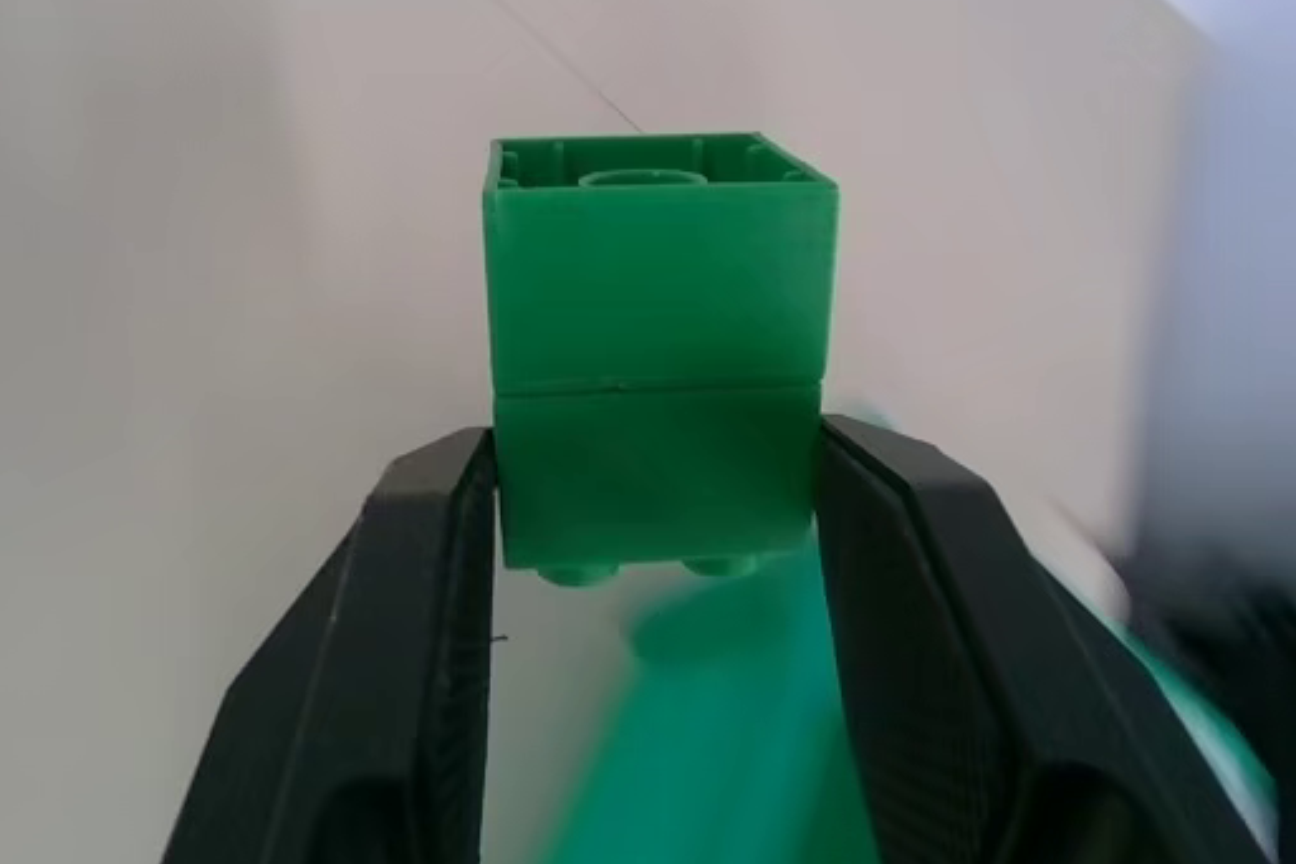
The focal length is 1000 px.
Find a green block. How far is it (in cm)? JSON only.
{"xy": [660, 266], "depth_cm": 9.1}
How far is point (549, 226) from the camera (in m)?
0.09
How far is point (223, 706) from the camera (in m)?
0.06
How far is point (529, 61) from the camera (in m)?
0.31
